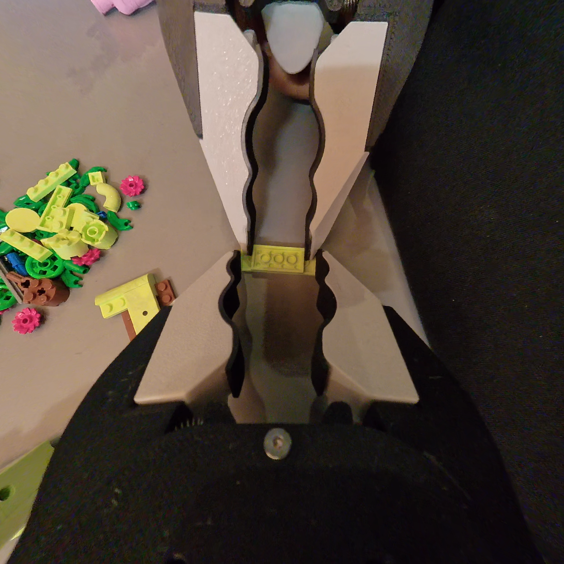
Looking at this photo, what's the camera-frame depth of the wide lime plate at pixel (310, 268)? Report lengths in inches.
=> I'd estimate 5.9in.
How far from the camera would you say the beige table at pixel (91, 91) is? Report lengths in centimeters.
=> Roughly 17.7cm from the viewpoint.
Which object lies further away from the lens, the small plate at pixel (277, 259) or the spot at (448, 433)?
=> the small plate at pixel (277, 259)
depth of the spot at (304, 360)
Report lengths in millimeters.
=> Roughly 140mm from the viewpoint.
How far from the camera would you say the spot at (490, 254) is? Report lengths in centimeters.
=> 11.0cm, roughly.
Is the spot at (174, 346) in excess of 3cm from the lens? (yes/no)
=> yes
